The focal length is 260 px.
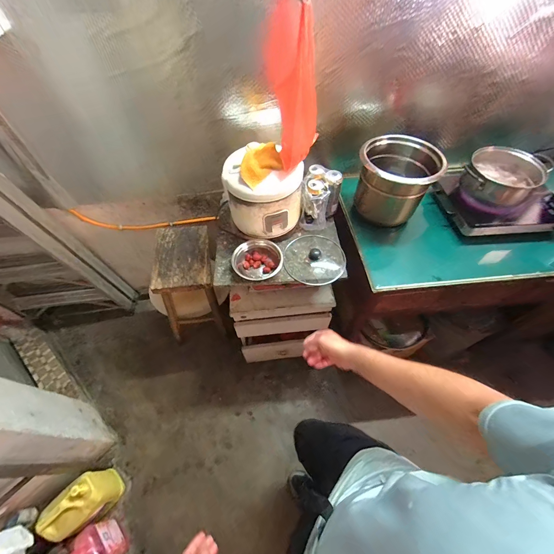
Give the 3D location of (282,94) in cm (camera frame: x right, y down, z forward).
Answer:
(1.6, -49.8, 71.5)

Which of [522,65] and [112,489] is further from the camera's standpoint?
[112,489]

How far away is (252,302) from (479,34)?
47.62 inches

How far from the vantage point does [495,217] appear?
3.506 ft

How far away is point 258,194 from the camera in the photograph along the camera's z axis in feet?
2.609

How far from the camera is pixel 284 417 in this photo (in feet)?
4.581

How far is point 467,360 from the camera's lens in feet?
5.054

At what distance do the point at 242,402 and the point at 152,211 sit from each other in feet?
3.525

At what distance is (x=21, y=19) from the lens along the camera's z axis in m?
0.699

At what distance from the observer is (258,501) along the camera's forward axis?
119.8 centimetres

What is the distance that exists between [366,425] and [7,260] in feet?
6.929

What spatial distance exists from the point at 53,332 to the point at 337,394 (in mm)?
1800

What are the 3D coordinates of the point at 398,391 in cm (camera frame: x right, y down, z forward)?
(22.3, 20.8, 47.8)

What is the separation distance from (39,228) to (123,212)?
1.073 ft

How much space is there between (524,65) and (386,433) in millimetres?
1713

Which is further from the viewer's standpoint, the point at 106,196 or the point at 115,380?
the point at 115,380

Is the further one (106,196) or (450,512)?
(106,196)

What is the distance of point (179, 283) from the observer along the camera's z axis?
3.381ft

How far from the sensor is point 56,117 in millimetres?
924

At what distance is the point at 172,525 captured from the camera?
1.176 metres

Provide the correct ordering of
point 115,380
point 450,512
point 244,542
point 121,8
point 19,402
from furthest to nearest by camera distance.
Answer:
point 115,380 → point 244,542 → point 19,402 → point 121,8 → point 450,512

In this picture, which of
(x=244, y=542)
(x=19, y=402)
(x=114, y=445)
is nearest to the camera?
(x=19, y=402)

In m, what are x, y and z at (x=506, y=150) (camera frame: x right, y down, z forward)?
(0.889, -0.489, 1.016)
